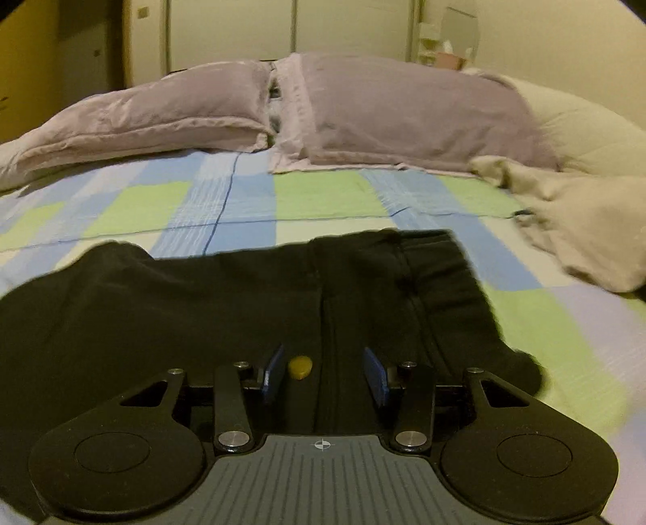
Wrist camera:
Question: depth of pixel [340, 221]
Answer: roughly 34.2 cm

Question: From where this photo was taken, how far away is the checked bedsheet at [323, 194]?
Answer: roughly 40.3 cm

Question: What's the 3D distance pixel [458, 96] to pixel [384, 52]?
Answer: roughly 143.0 cm

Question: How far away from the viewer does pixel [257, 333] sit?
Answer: roughly 15.8 cm

